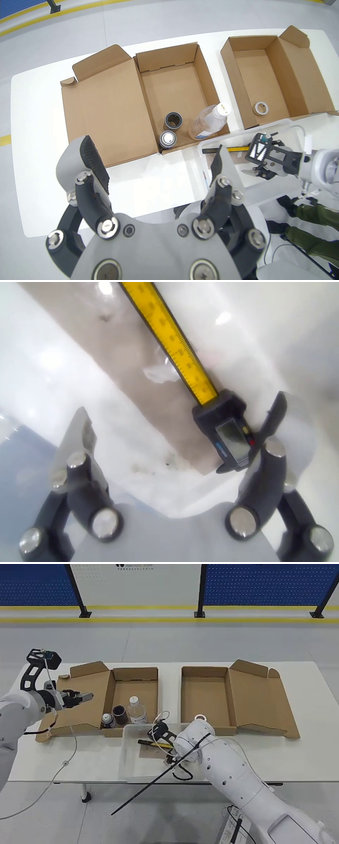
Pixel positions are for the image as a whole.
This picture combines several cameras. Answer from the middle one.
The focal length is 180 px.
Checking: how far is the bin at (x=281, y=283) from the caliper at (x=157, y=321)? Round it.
approximately 8 centimeters
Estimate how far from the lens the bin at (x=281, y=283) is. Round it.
approximately 9 centimeters
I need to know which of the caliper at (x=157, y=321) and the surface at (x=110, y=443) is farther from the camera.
the surface at (x=110, y=443)
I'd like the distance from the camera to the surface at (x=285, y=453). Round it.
approximately 8 centimeters
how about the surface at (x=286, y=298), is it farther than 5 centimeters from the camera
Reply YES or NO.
YES
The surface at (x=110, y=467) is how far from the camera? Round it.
approximately 17 centimeters
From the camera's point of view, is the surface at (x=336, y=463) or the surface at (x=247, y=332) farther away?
the surface at (x=336, y=463)
